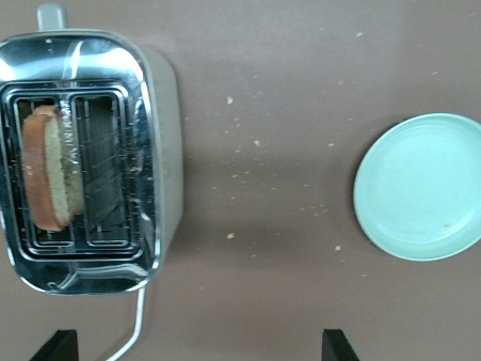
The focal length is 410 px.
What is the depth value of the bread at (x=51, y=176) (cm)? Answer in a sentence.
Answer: The bread at (x=51, y=176) has a depth from the camera of 33.5 centimetres.
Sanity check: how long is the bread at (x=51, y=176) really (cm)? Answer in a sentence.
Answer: A ruler laid along the bread at (x=51, y=176) would read about 10.9 centimetres.
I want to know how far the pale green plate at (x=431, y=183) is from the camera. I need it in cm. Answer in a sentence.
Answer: The camera is separated from the pale green plate at (x=431, y=183) by 55.4 centimetres.
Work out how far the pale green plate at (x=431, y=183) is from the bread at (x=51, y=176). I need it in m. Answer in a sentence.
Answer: The distance of the pale green plate at (x=431, y=183) from the bread at (x=51, y=176) is about 0.471 metres.
